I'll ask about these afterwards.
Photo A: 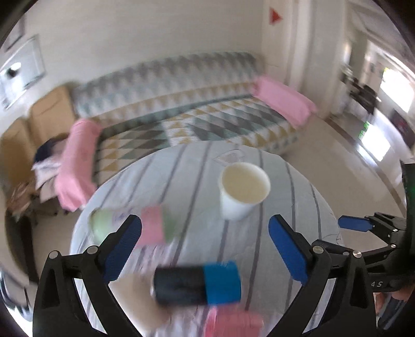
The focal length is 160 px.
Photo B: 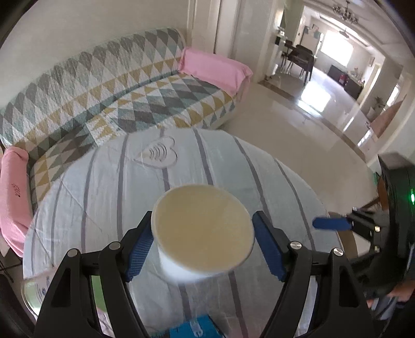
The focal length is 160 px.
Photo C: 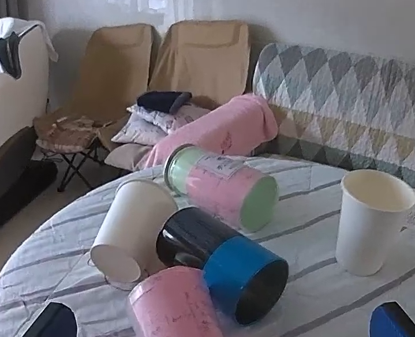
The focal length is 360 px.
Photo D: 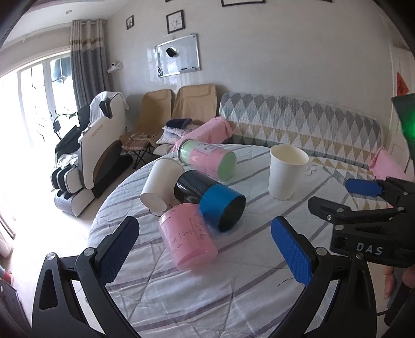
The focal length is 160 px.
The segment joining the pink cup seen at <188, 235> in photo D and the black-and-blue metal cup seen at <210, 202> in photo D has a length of 6.2 cm.
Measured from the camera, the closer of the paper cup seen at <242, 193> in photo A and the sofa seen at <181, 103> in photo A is the paper cup.
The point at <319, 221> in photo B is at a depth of 16.8 cm.
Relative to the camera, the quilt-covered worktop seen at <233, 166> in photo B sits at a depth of 24.7 cm.
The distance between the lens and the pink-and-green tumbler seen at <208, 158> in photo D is 33.3 cm.
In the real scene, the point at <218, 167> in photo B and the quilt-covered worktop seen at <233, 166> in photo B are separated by 2.5 cm, point to point.
